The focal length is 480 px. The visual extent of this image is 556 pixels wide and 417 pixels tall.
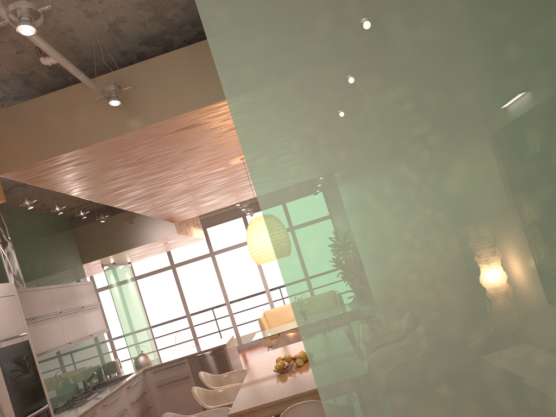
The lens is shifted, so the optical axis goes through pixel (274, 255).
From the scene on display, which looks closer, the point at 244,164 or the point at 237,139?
the point at 237,139

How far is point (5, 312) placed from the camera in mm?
4090

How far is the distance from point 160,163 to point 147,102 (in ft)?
3.11

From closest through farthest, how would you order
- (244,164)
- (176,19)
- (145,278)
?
(176,19) < (244,164) < (145,278)

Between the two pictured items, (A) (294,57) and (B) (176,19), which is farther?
(B) (176,19)

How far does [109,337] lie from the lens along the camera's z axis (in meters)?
11.9

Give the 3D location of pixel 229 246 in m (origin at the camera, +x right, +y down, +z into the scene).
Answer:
(-1.10, -0.22, 11.72)

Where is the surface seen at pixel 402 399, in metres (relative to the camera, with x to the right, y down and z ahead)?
(0.50, 0.57, 1.88)

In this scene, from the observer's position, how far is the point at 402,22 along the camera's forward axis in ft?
6.21

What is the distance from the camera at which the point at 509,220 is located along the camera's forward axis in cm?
186

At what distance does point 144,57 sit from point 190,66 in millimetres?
593

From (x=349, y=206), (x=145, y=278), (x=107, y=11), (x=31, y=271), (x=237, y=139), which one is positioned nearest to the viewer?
(x=349, y=206)

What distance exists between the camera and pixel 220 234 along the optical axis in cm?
1173

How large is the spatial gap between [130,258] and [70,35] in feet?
19.7

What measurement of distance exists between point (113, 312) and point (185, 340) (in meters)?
1.92

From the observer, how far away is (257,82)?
1923 millimetres

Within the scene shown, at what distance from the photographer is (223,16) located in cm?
193

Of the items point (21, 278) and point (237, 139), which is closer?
point (237, 139)

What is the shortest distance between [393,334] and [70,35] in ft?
8.36

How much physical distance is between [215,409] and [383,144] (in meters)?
2.92

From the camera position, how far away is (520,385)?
1.86 meters

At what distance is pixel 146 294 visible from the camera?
38.8ft

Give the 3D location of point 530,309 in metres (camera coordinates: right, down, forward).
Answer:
(0.99, 0.21, 1.86)
